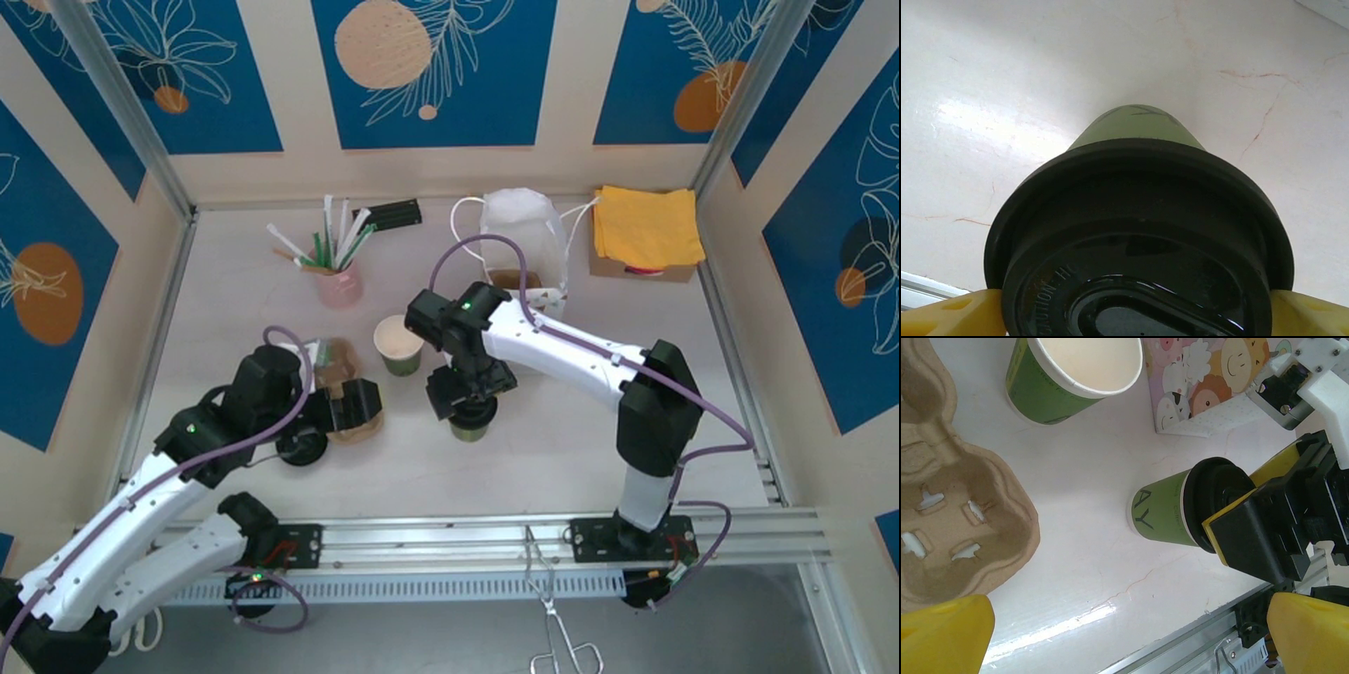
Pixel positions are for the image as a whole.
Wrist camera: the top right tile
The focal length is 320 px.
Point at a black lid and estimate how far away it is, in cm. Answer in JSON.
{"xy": [1133, 241], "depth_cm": 6.9}
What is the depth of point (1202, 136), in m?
0.186
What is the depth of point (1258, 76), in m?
0.169
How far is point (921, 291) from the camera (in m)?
0.246
